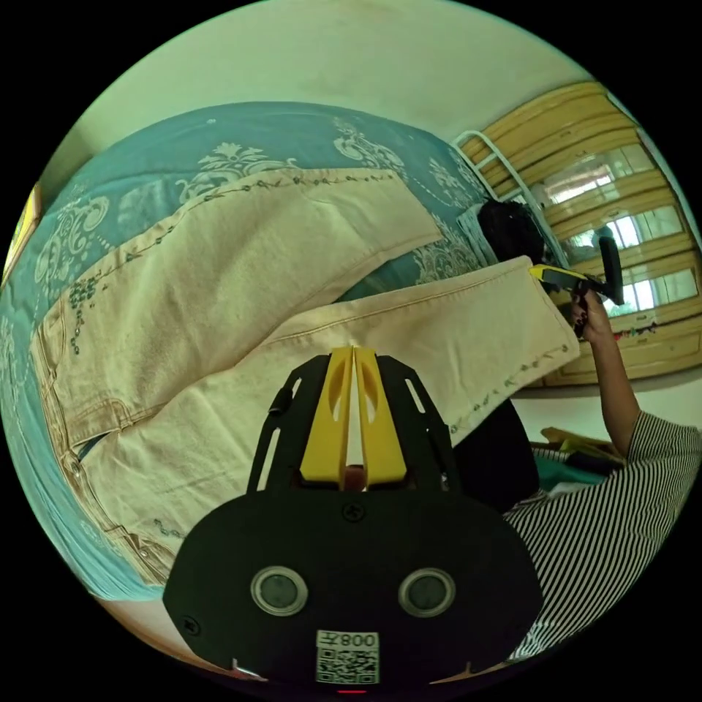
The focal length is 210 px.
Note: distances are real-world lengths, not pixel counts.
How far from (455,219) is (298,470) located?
2.583 ft

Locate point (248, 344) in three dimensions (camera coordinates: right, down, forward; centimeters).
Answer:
(-13.3, -1.8, 23.8)

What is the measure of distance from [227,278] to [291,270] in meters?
0.094

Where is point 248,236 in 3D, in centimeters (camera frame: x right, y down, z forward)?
(-16.1, -18.4, 25.6)

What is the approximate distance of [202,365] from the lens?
209 millimetres

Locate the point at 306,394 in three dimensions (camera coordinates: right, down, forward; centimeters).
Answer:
(-2.2, 1.6, 9.0)

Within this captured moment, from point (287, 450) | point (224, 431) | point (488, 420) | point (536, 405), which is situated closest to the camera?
point (287, 450)

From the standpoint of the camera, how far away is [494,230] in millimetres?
534

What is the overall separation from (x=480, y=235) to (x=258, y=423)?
781mm

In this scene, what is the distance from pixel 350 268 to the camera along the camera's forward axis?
0.332m

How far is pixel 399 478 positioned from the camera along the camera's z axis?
0.061m

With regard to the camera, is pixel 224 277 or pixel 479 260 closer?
pixel 224 277

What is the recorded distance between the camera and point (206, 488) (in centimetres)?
18.7

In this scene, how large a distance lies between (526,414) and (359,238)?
71.42 inches

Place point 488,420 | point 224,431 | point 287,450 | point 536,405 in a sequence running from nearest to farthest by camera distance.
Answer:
1. point 287,450
2. point 224,431
3. point 488,420
4. point 536,405

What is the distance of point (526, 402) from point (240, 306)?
1.942 metres

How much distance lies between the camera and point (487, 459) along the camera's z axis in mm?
369

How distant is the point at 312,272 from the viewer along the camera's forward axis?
0.297 m

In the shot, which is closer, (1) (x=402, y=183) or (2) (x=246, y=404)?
(2) (x=246, y=404)

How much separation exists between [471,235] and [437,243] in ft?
0.693

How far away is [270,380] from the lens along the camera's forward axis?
0.242m

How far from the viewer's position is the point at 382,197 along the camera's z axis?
40.1 centimetres
